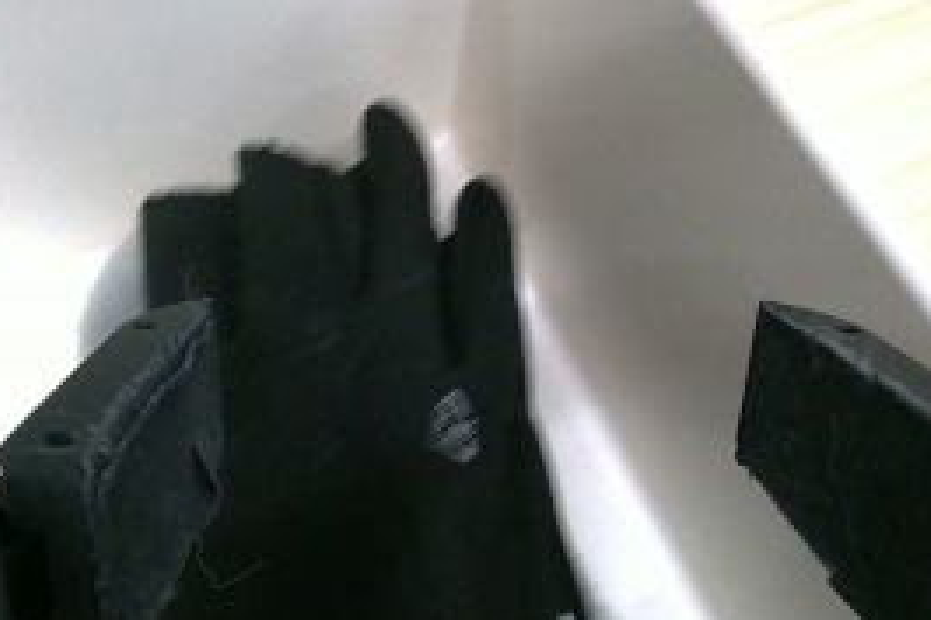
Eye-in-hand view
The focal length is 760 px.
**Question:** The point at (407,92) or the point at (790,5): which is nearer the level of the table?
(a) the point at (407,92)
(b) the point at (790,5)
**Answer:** b

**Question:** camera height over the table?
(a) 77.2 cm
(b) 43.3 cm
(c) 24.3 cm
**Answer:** c

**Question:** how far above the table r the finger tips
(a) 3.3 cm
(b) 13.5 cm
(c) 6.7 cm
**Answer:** b

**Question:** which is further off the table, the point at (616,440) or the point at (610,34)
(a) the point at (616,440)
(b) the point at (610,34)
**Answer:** b

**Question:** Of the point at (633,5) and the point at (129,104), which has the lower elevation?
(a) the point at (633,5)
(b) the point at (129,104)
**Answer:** b

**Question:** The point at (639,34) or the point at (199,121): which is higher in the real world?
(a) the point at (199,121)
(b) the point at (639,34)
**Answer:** b

